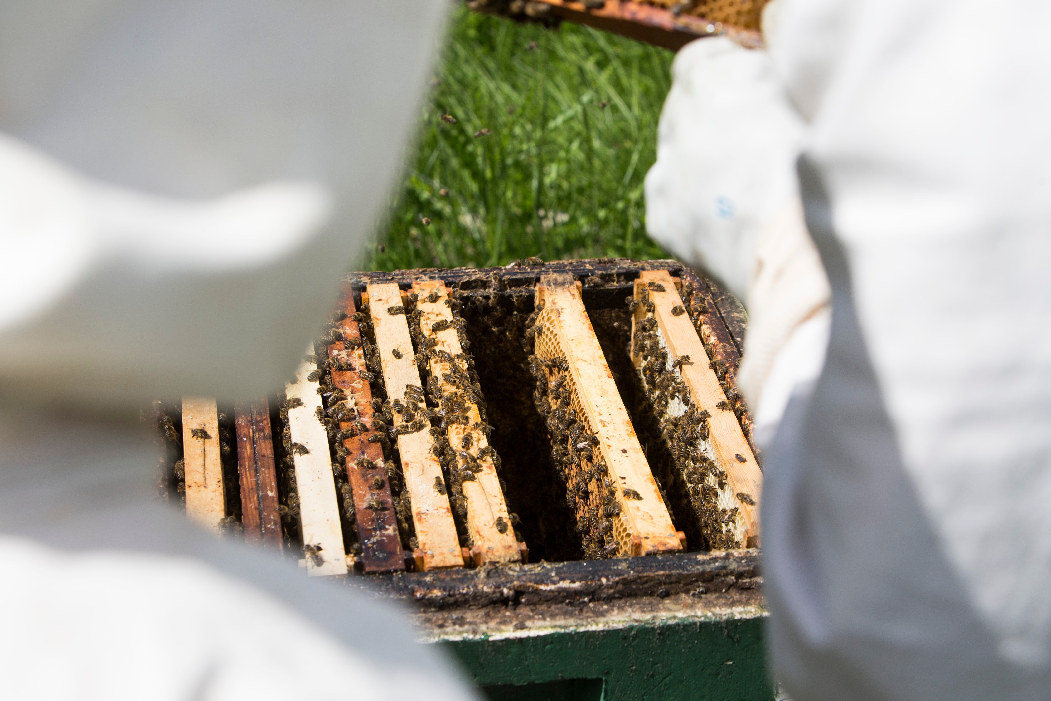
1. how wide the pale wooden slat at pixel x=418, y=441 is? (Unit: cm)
2.2
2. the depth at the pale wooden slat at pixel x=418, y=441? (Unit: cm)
91.0
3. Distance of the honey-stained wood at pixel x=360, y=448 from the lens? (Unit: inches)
35.2
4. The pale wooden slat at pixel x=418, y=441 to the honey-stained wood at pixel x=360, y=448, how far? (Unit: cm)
4.1
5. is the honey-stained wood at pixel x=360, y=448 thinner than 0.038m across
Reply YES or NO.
YES
